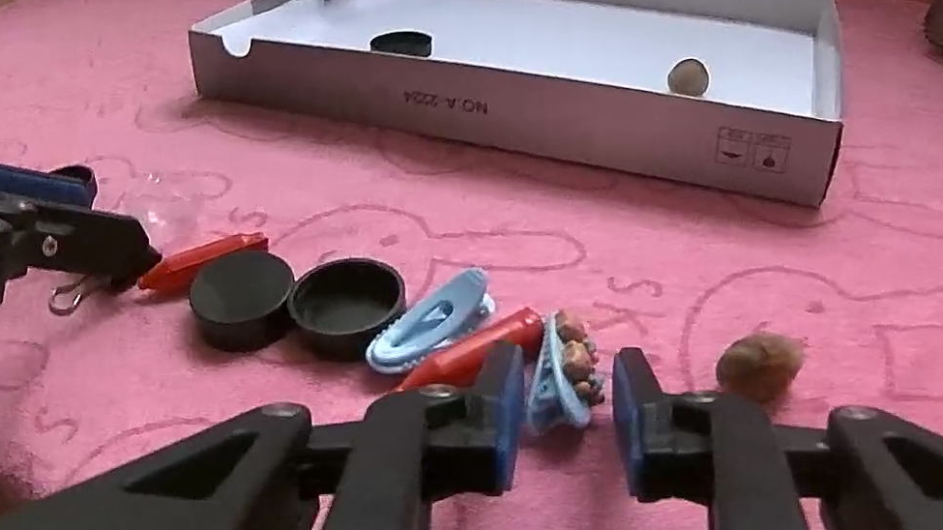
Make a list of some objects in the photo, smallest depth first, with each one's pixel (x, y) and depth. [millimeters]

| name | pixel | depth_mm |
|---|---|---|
| brown nut | [761, 368] | 172 |
| black round cap | [238, 301] | 191 |
| black round cap | [338, 307] | 200 |
| red plastic clip | [176, 273] | 203 |
| black round cap | [404, 43] | 389 |

